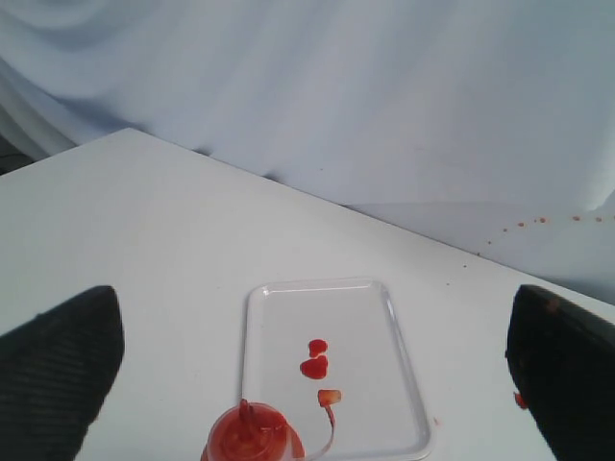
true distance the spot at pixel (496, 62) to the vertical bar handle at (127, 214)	No vertical bar handle visible
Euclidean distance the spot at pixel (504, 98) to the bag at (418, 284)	No bag in view
